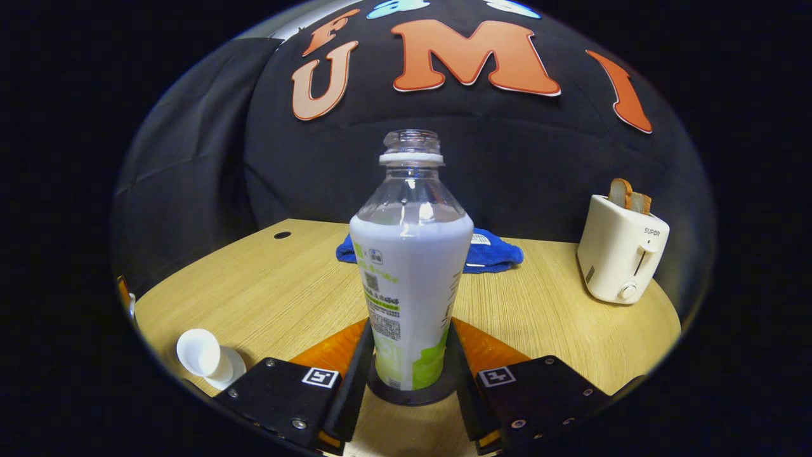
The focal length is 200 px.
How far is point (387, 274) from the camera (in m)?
0.085
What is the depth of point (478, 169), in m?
0.357
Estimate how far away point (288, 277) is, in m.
0.321
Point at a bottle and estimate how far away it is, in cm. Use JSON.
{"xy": [410, 226], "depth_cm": 7.9}
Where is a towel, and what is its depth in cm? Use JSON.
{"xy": [495, 254], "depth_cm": 33.0}
